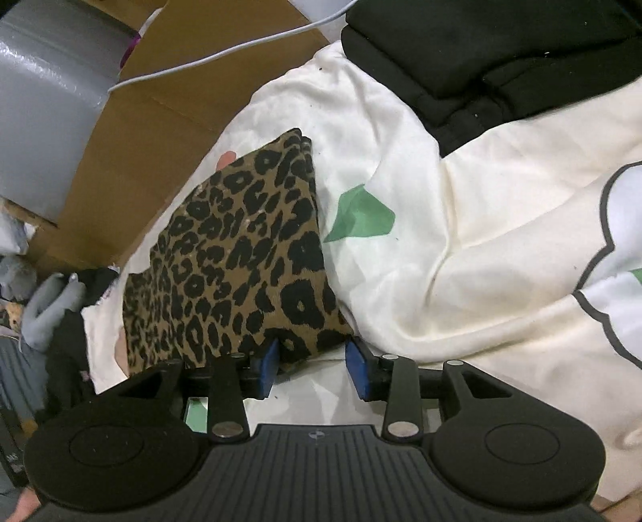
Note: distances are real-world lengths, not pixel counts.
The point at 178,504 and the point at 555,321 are 16.3 centimeters apart.
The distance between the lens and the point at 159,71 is 33.4 centimeters.
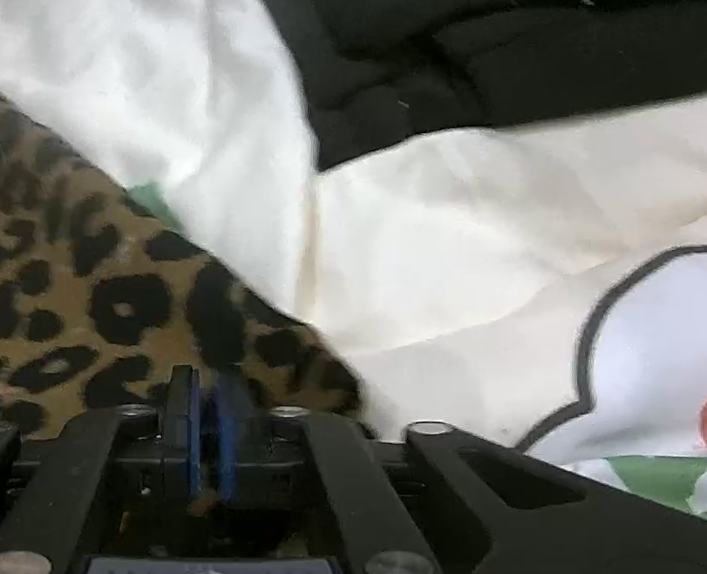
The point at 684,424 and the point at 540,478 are 8.7 centimeters apart.
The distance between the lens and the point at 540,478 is 8.2 centimeters.
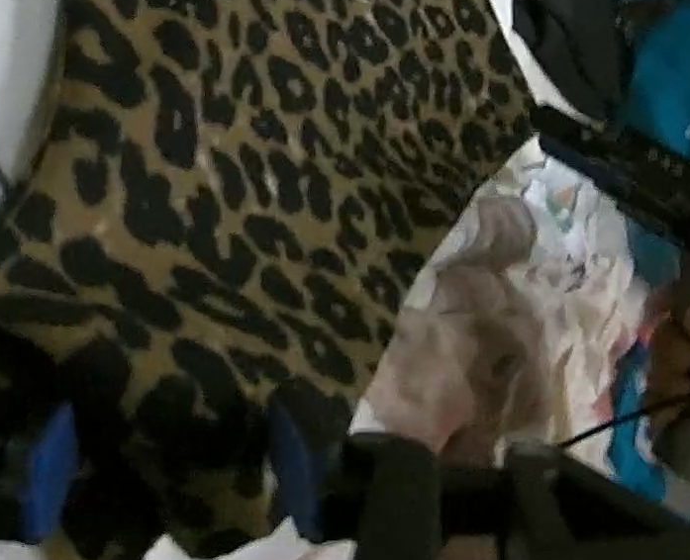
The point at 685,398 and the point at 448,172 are 18.0 centimeters apart.
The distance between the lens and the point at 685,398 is 36.8 centimeters.
